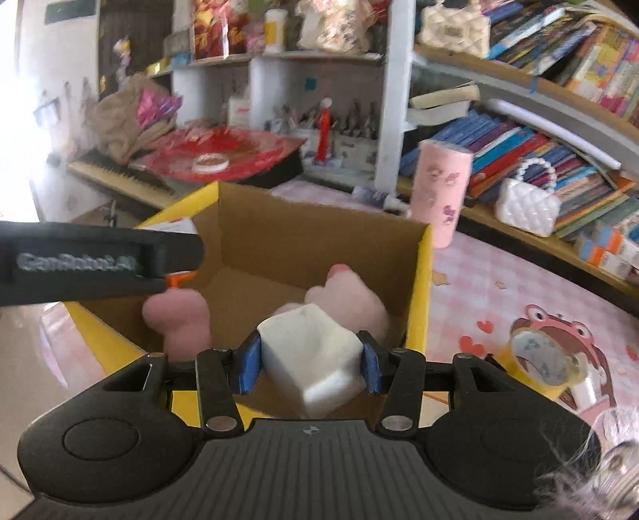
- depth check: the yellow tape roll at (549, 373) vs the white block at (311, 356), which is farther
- the yellow tape roll
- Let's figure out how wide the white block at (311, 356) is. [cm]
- 3.8 centimeters
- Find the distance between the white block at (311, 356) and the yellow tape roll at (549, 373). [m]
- 0.302 meters
